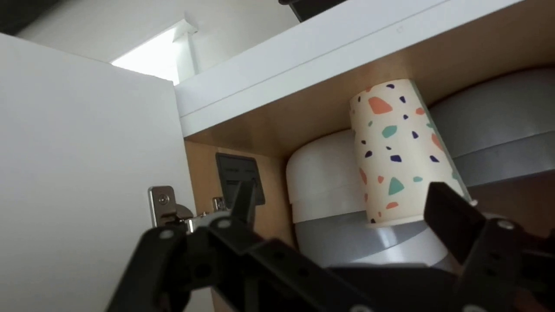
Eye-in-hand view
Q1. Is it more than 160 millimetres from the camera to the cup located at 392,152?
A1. Yep

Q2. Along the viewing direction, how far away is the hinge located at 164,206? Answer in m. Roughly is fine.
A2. 0.23 metres

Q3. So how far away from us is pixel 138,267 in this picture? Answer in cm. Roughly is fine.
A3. 9 centimetres

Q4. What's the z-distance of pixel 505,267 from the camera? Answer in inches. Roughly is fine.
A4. 3 inches

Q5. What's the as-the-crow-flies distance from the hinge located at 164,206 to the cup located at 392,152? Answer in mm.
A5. 175 millimetres

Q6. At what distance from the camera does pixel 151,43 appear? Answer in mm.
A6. 752 millimetres

